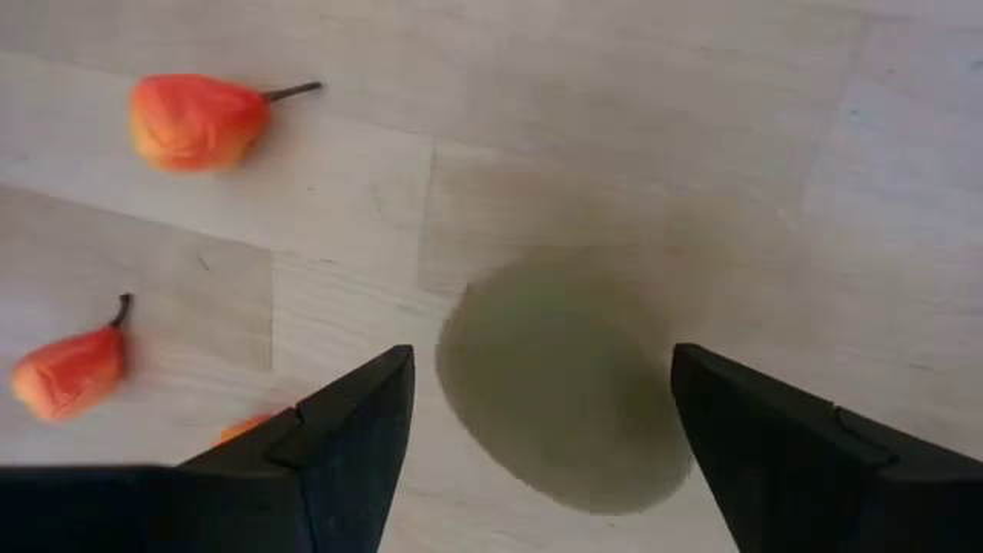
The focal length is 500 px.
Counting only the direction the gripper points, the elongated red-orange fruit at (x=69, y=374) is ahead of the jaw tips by 58 mm.
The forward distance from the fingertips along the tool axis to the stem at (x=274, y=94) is 66 mm.
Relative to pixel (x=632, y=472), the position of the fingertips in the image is higher.
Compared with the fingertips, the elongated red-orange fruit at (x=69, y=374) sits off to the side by 164 mm left.
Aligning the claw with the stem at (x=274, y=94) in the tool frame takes 78 mm left and 56 mm up.
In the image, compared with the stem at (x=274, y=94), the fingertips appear lower.
